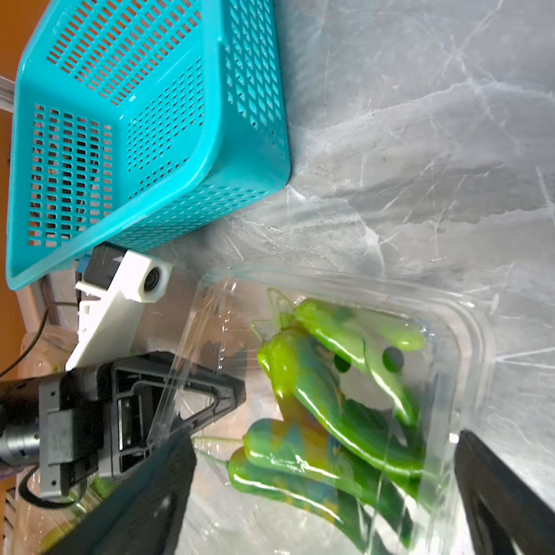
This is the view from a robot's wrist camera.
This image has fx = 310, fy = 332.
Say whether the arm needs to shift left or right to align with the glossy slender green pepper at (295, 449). Left.
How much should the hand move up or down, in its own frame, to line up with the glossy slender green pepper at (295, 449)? 6.2 centimeters down.
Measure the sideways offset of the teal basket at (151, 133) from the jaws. 21.7 centimeters left.
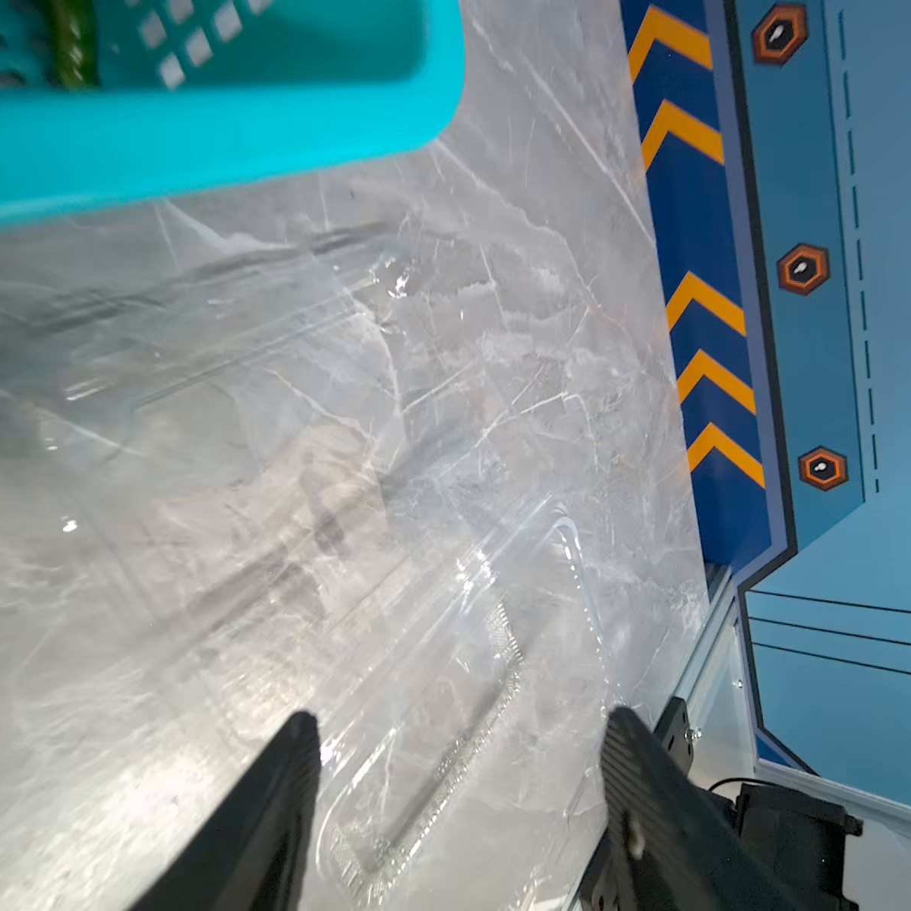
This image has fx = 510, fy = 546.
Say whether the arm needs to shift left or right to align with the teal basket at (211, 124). Left.
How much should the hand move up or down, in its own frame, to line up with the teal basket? 9.4 centimeters up.
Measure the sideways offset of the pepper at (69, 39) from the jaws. 11.7 centimeters left.
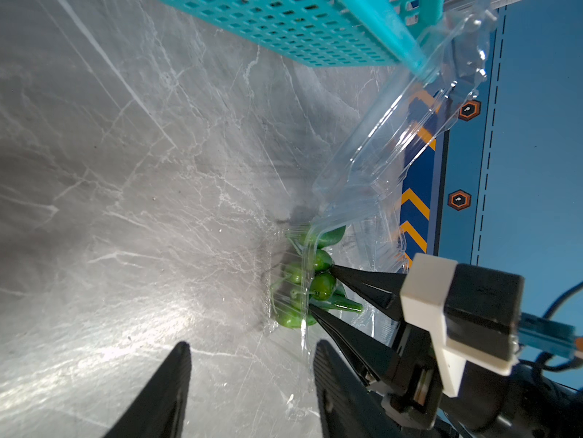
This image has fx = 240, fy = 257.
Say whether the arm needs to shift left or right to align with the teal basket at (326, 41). Right.
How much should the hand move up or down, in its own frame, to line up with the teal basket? 11.1 centimeters up.
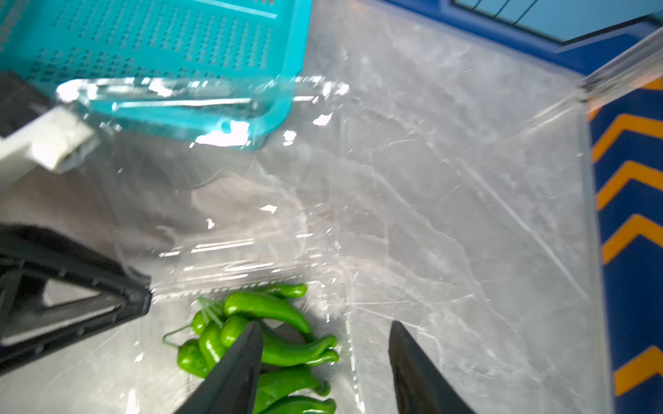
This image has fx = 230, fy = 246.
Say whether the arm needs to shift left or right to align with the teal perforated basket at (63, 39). Left.
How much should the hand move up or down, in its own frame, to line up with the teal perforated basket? 12.7 centimeters up.
